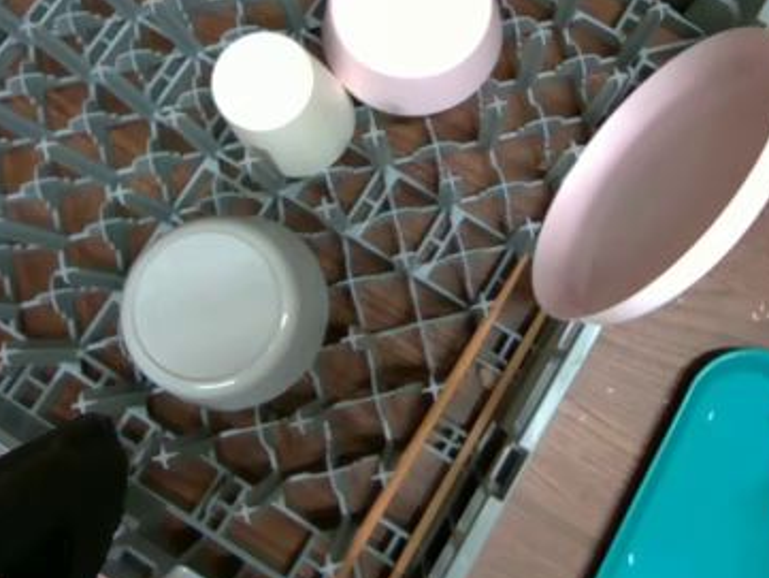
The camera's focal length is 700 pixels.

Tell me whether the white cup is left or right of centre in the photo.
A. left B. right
A

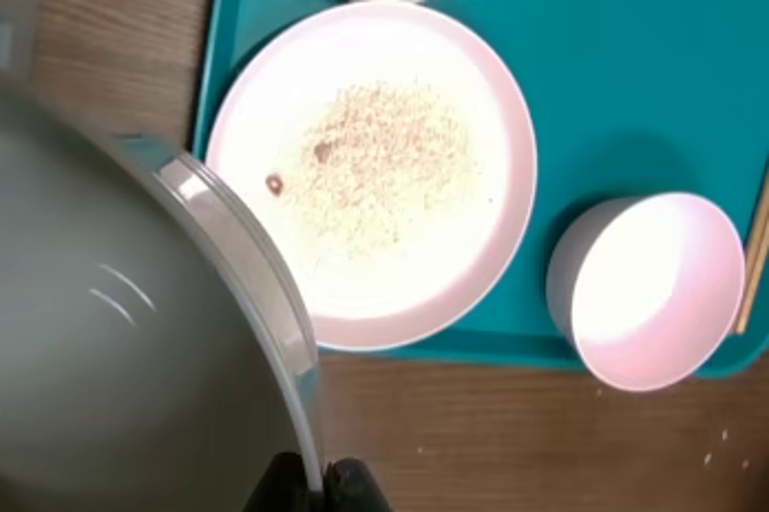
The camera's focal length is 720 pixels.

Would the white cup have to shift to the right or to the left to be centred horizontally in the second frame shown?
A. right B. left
B

